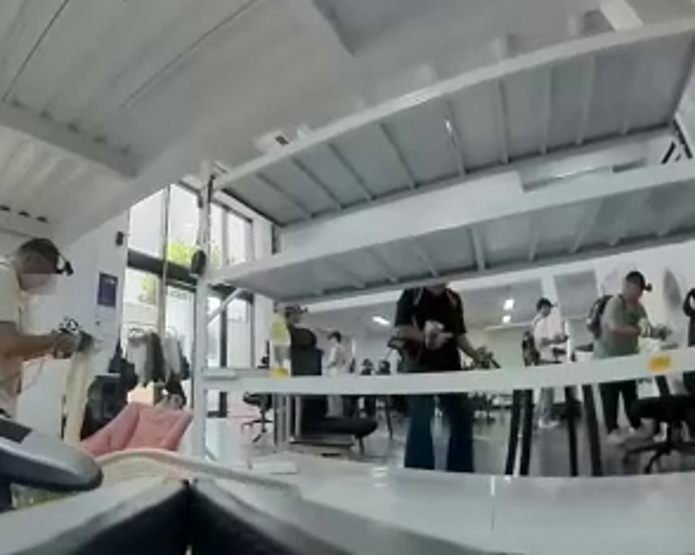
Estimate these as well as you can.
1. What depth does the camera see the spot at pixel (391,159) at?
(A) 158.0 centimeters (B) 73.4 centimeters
(A)
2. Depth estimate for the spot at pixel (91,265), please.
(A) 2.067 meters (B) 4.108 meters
(B)
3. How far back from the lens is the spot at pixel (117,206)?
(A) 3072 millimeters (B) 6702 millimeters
(A)
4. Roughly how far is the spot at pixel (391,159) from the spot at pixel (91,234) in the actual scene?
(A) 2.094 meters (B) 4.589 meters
(B)
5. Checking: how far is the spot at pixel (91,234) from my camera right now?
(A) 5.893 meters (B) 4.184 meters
(B)
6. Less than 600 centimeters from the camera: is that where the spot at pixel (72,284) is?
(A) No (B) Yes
(B)
